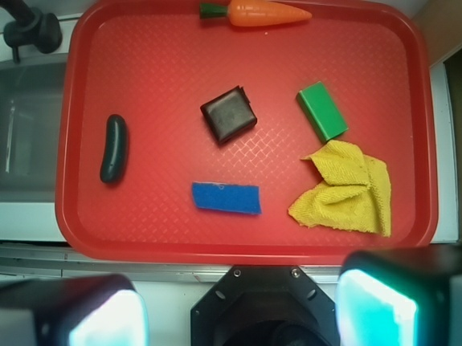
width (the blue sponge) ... 1.1 in
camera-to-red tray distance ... 11.3 in
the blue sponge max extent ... 2.8 in
